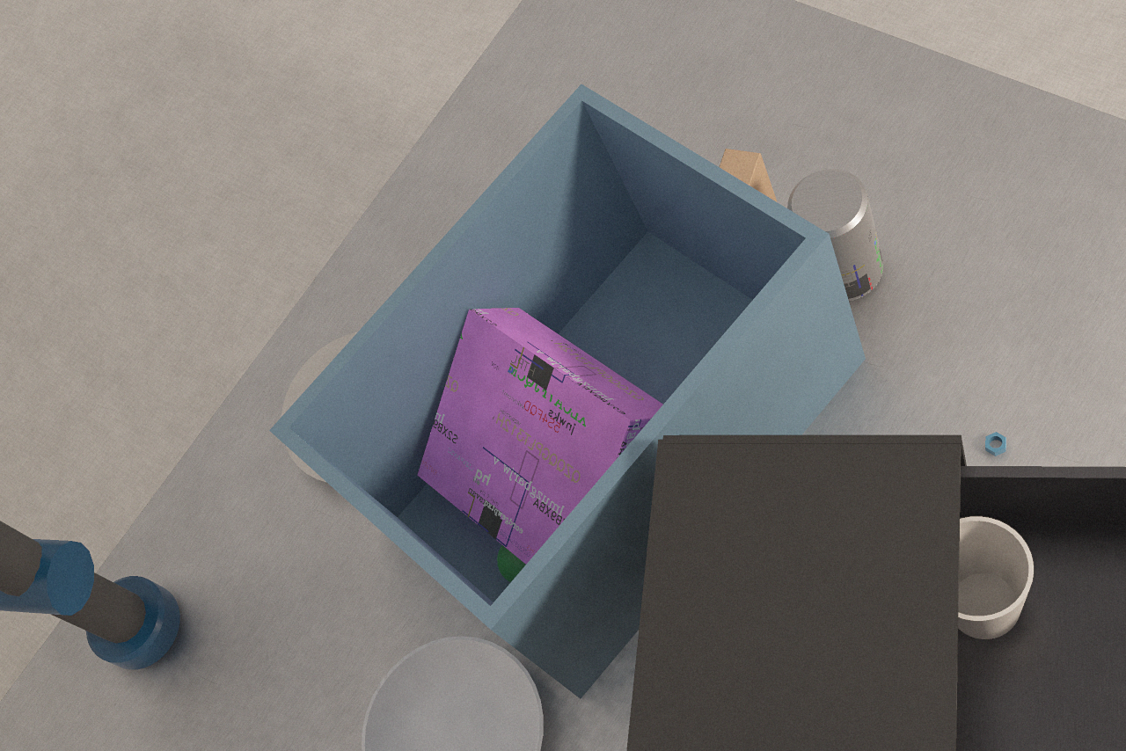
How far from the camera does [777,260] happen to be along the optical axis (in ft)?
3.928

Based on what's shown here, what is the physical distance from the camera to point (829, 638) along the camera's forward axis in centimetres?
96.0

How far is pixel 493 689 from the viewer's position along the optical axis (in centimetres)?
125.9

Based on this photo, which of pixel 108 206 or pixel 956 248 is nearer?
pixel 956 248

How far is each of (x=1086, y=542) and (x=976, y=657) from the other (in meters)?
0.113

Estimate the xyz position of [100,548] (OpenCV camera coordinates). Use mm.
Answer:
(-710, 266, 2286)

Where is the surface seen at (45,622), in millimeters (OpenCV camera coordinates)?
(-787, 375, 2261)

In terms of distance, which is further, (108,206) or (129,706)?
(108,206)

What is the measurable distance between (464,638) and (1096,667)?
50.9 centimetres

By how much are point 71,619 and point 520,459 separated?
16.52 inches

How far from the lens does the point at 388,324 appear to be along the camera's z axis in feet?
3.917

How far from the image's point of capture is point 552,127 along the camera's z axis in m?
1.217

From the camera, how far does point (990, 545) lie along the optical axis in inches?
39.92

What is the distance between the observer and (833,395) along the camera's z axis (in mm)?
1280

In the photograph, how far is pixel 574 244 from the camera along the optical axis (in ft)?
4.355

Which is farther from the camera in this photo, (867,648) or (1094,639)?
(1094,639)

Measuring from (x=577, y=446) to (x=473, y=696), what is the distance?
0.811 feet

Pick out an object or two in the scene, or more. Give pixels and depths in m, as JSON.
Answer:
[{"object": "cup", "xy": [991, 577], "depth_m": 1.052}, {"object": "nut", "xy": [993, 438], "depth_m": 1.220}]
